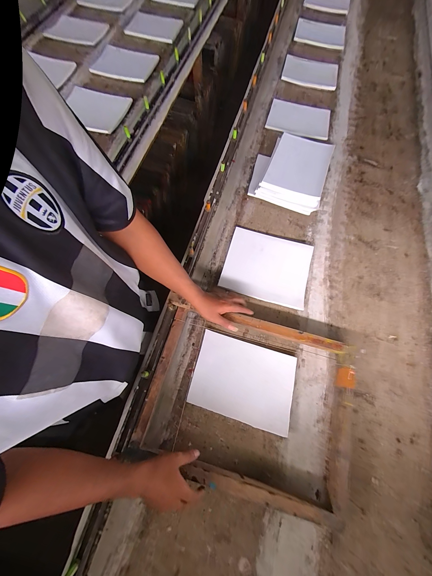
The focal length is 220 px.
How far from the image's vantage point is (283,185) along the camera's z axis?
741 mm

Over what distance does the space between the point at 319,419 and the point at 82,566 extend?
1.955ft

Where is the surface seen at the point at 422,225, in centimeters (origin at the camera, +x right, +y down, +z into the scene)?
(74.9, -22.4, 78.8)

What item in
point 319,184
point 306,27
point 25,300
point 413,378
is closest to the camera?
point 25,300

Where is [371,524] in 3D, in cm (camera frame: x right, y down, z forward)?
(34.9, 53.0, 48.8)

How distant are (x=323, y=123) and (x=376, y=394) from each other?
3.480 ft

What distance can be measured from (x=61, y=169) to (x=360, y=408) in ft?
2.613

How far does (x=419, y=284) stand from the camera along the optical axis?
0.705m

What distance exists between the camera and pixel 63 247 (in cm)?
26.6

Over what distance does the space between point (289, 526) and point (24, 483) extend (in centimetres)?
54.0

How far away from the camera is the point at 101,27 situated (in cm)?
100.1

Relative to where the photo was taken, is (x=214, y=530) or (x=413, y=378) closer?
(x=214, y=530)

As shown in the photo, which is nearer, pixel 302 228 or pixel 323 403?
pixel 323 403

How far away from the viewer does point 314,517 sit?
46.1 centimetres

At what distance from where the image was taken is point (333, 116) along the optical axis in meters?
0.945

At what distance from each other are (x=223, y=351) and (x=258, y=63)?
4.091 ft

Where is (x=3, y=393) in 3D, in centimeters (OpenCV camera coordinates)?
(-22.9, 11.3, 23.4)

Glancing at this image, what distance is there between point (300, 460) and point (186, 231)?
1377 millimetres

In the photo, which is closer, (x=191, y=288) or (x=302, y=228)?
(x=191, y=288)

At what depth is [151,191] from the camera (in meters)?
1.205

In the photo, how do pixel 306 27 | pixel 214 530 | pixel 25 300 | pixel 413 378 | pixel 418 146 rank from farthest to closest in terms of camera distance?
pixel 306 27, pixel 418 146, pixel 413 378, pixel 214 530, pixel 25 300

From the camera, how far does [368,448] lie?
547 millimetres

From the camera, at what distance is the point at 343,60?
3.394 ft
